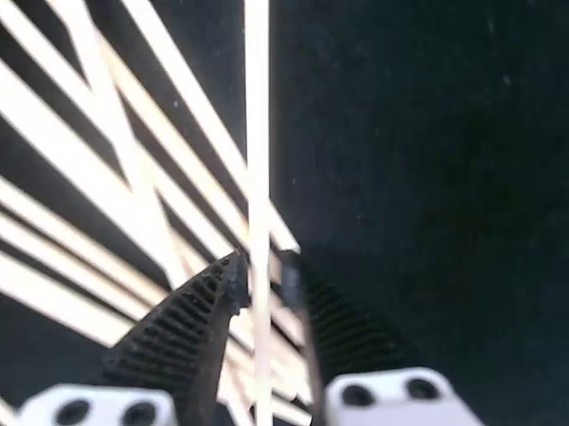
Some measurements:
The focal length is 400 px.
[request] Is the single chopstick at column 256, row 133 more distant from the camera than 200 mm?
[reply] No.
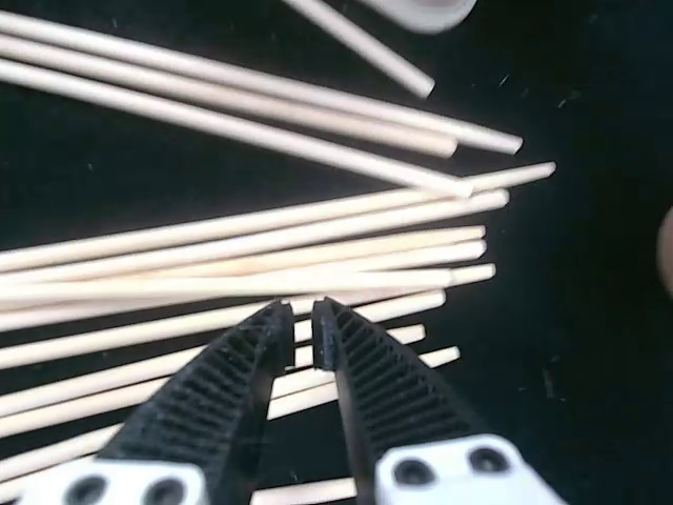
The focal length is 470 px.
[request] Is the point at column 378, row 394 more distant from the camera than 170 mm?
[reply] No.
